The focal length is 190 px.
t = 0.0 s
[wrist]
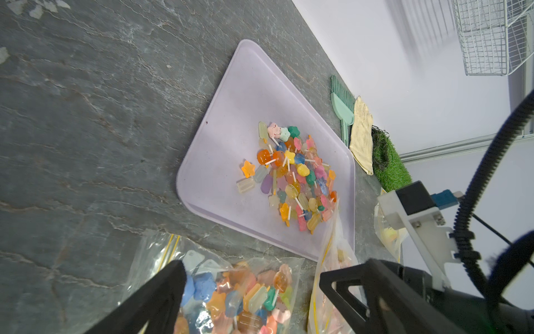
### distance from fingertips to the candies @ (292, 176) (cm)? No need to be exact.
20 cm

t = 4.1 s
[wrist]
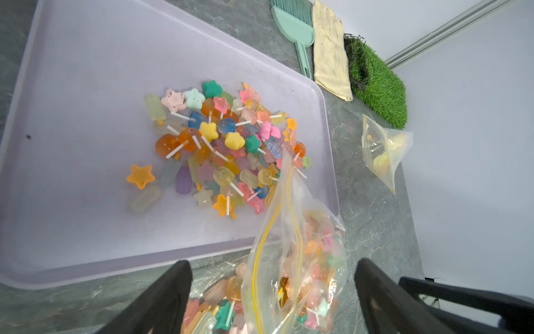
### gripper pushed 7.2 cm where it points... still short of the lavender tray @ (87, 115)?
yep

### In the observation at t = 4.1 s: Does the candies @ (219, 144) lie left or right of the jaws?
left

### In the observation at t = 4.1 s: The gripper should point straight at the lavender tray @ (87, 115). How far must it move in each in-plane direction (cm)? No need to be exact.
left by 16 cm, then up by 5 cm

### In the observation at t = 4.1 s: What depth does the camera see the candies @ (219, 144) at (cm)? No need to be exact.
21 cm

